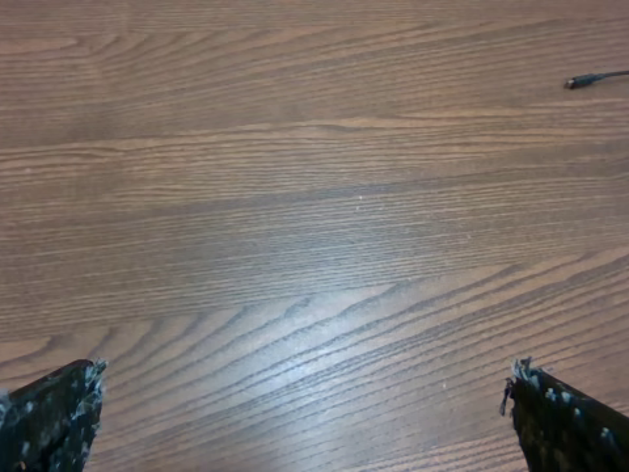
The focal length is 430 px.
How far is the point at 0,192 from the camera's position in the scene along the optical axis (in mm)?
332

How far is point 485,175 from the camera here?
0.39m

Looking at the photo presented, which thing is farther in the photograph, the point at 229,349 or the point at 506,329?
the point at 506,329

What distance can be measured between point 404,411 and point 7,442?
0.908ft

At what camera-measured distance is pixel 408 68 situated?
1.428 ft

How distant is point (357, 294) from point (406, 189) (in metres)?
0.11

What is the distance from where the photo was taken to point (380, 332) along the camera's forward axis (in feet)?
1.05

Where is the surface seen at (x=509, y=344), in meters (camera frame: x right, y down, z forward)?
(0.151, 0.084, 0.329)

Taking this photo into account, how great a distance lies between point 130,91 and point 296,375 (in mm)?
289

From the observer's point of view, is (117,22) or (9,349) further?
(117,22)

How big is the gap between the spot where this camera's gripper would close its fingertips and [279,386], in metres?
0.22

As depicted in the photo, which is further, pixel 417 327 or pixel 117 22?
pixel 117 22

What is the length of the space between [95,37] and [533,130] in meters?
0.44

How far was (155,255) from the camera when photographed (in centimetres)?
32.6

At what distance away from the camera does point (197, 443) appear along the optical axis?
27.8 centimetres

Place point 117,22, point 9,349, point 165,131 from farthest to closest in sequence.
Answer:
point 117,22
point 165,131
point 9,349

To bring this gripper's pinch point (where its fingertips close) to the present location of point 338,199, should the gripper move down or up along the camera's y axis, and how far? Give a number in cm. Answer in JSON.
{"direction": "up", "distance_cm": 6.5}

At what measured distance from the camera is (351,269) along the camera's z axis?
33.9cm

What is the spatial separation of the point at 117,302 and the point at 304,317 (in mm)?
137

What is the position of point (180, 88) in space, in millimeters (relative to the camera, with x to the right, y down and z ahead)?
(-124, -136, 392)

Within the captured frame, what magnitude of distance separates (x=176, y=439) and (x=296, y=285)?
0.438 ft

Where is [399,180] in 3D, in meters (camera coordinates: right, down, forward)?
(0.075, -0.049, 0.378)

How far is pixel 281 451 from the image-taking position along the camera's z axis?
0.925ft

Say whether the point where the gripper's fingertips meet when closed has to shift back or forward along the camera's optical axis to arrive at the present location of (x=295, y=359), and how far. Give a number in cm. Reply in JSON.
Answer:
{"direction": "forward", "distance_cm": 21.1}

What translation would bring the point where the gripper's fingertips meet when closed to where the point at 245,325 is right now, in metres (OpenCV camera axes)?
(-0.049, 0.032, 0.217)

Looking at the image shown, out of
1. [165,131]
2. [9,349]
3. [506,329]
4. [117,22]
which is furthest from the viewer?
[117,22]

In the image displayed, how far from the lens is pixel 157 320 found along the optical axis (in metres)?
0.31
